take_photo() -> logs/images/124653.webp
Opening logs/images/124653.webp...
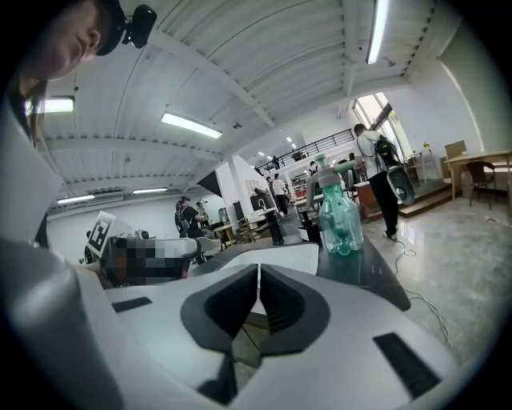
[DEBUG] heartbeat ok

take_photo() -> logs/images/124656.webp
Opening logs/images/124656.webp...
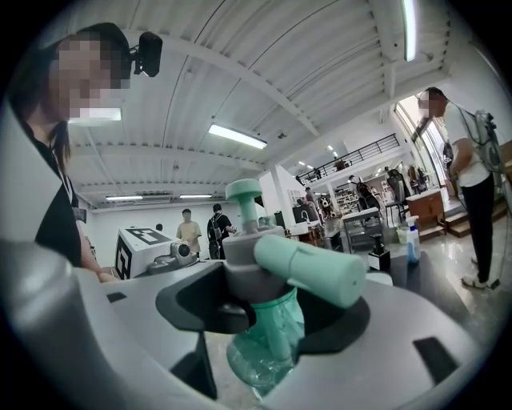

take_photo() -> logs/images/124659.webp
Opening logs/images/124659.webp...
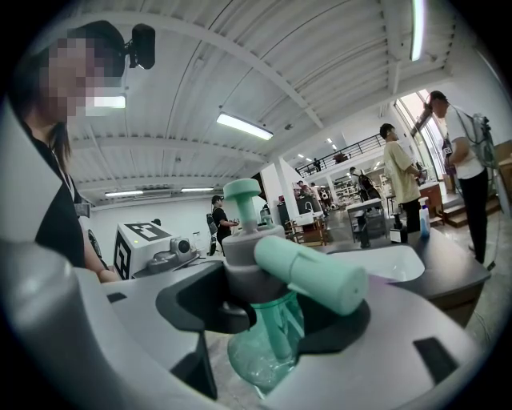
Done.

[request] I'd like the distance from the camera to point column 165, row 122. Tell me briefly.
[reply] The camera is 1.47 m from point column 165, row 122.
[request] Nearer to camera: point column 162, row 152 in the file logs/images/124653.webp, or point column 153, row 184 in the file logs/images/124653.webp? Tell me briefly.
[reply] It's point column 162, row 152 in the file logs/images/124653.webp.
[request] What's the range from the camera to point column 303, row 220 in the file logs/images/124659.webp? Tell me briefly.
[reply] The depth is 2.52 m.
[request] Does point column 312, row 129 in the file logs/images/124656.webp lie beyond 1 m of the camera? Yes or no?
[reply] Yes.
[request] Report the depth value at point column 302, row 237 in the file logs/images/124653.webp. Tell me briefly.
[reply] I'd say 0.56 m.
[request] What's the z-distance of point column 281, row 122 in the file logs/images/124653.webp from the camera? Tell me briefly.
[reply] I'd estimate 2.56 m.
